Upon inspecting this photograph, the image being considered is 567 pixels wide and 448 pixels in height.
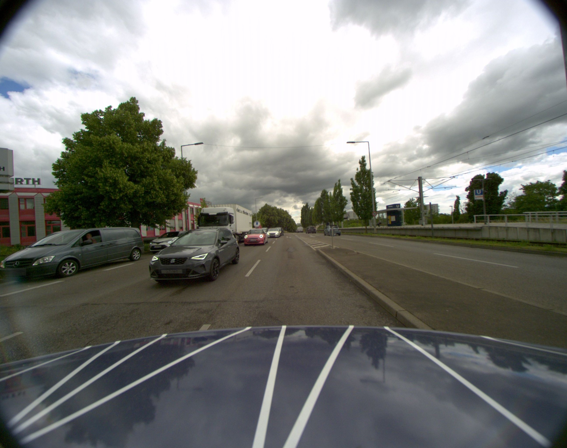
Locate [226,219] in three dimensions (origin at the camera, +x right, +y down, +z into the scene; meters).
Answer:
(-4.93, -0.56, 16.90)

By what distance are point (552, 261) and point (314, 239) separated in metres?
16.4

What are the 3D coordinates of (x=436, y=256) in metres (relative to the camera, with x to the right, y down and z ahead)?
(6.97, 1.40, 9.13)

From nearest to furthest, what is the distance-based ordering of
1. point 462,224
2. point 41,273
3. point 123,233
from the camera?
point 41,273
point 123,233
point 462,224

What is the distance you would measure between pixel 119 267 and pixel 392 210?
1307 inches

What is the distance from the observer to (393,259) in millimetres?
8879

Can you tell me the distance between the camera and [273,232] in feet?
94.8

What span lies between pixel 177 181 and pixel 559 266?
2096 cm

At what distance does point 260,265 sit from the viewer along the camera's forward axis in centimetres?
842

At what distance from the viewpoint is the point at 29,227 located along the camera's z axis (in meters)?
24.8

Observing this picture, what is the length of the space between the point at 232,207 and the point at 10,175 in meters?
17.0

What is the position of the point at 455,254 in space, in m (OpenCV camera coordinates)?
(8.13, 1.34, 9.46)

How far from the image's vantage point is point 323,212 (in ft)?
154

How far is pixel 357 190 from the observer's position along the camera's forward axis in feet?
86.2

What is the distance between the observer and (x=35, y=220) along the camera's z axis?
982 inches

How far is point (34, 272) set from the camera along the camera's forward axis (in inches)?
260

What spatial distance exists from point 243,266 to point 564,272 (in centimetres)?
1046

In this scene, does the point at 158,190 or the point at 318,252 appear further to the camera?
the point at 158,190

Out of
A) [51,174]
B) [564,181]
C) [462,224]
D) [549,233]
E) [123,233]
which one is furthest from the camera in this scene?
[462,224]

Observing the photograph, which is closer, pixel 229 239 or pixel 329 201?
pixel 229 239

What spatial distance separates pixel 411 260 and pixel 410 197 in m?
45.7

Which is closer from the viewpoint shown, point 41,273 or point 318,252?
point 41,273

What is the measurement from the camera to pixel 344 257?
9098 millimetres
